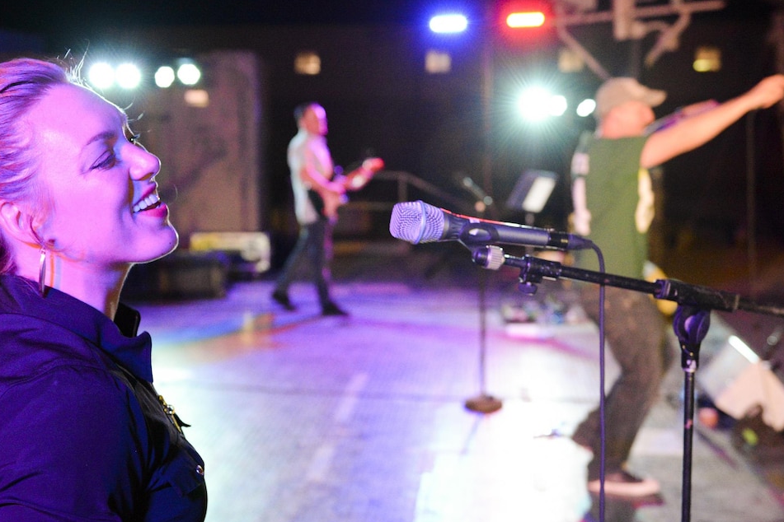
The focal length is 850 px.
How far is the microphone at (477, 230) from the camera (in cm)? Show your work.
Opposite edges: (390, 232), (589, 239)
True size across the line of sight ≈ 33.3 cm
Size in the image = sqrt((589 - 390)^2 + (239 - 232)^2) = 199 px
Distance from the camera = focal length * true size / size in the image = 850 * 33.3 / 199 = 142.2 cm
